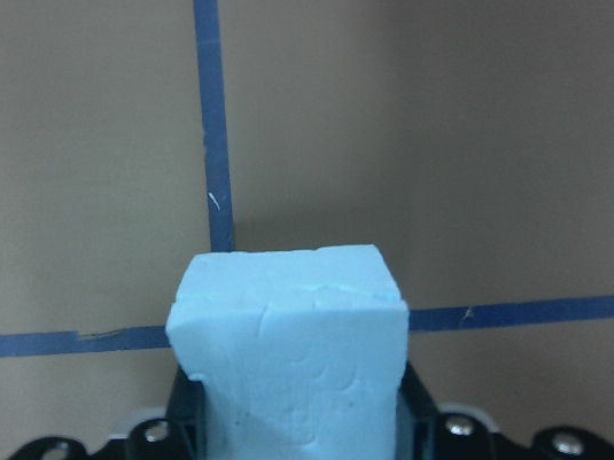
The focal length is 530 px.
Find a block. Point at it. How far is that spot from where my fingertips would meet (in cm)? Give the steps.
Where the fingertips would meet: pixel (291, 377), depth ≈ 16.0 cm
Block: pixel (290, 336), depth ≈ 13.1 cm
Forward = object depth - fingertip depth = 13.1 - 16.0 = -2.9 cm
Right of the fingertips ≈ -0.2 cm
Down from the fingertips ≈ -2.1 cm
Straight-line distance = sqrt(forward^2 + right^2 + down^2) = sqrt((-2.9)^2 + (-0.2)^2 + (-2.1)^2) = 3.6 cm
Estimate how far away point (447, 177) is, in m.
0.219
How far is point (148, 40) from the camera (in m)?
0.217
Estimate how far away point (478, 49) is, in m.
0.215
